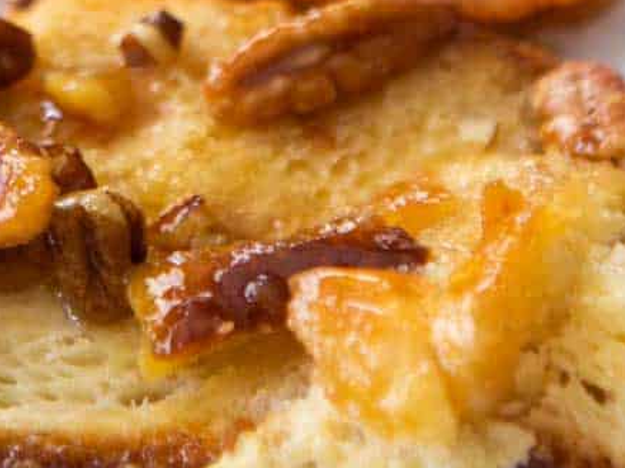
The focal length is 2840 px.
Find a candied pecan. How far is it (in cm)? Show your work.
Location: (257, 280)
Opposite edges: (143, 318), (411, 236)
Apparent span = √((411 - 143)² + (318 - 236)²) = 280 px
Actual span ≈ 3.2 cm
Depth = focal length × actual span / apparent span = 2840 × 3.2 / 280 = 32.5 cm
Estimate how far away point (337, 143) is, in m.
0.357
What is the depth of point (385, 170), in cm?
35.4
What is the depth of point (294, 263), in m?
0.329
